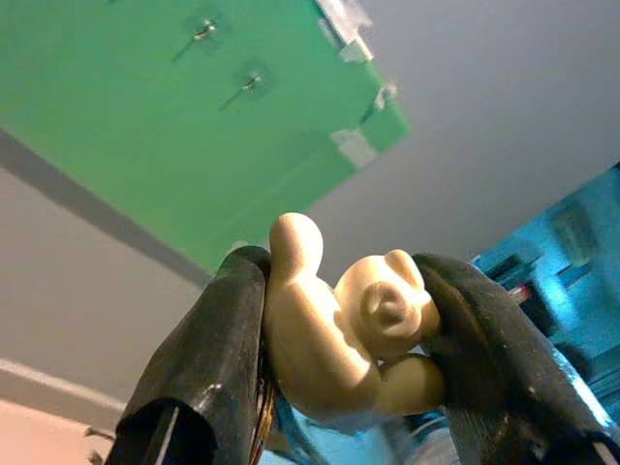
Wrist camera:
For the spot at (208, 256) versus the spot at (44, 55), closer to the camera is the spot at (44, 55).
Comparing the spot at (87, 30) and the spot at (511, 130), the smaller distance from the camera belongs to the spot at (87, 30).
Between the spot at (351, 76) and the spot at (509, 166), the one closer to the camera is the spot at (351, 76).
From the viewpoint of this photo, the spot at (411, 205) is 778 mm away.
